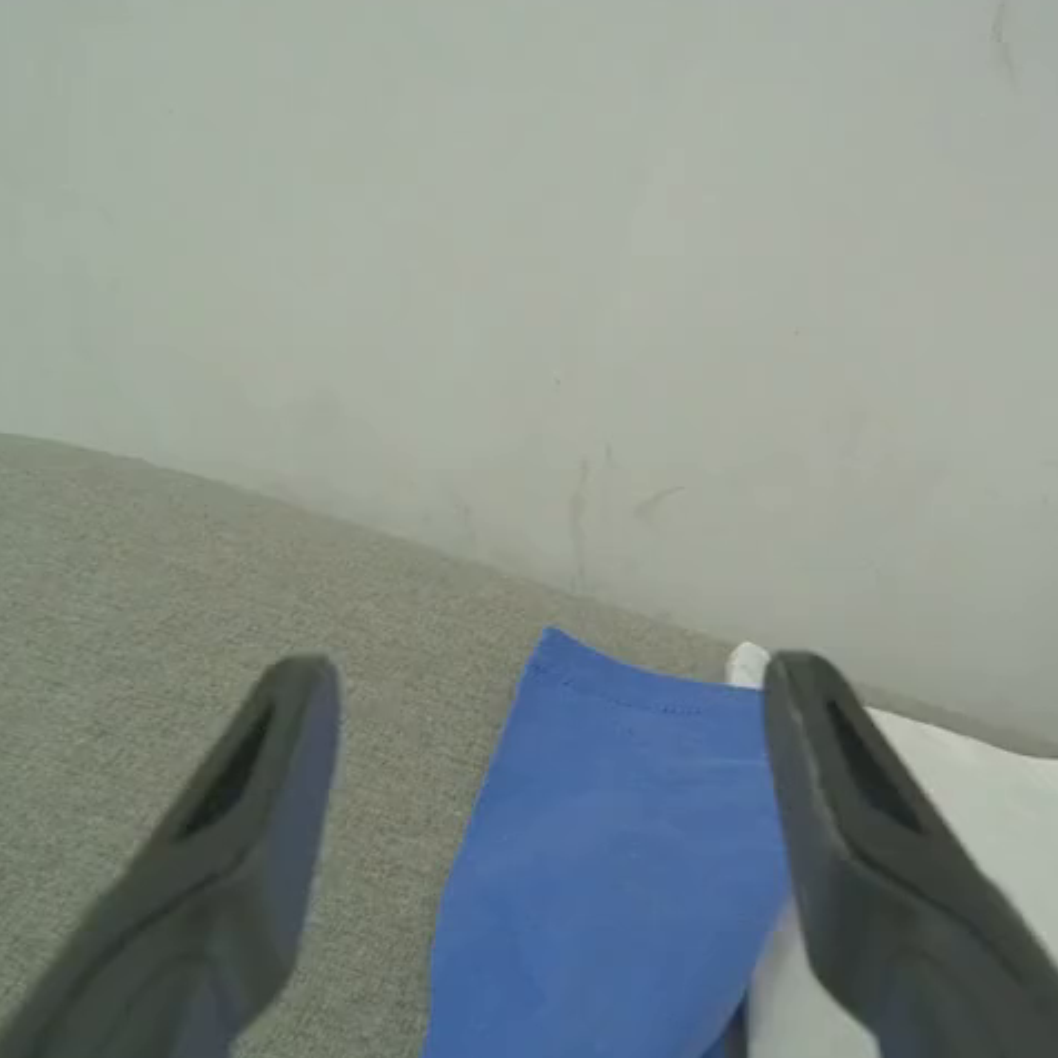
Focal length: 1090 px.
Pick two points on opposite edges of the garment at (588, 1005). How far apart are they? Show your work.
Actual size ≈ 6.1 cm
Opposite edges: (433, 991), (727, 1018)
Size in pixels = √((727 - 433)² + (1018 - 991)²) = 295 px
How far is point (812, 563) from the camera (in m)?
0.507
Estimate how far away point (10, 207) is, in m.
0.511
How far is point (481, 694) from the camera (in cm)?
33.0
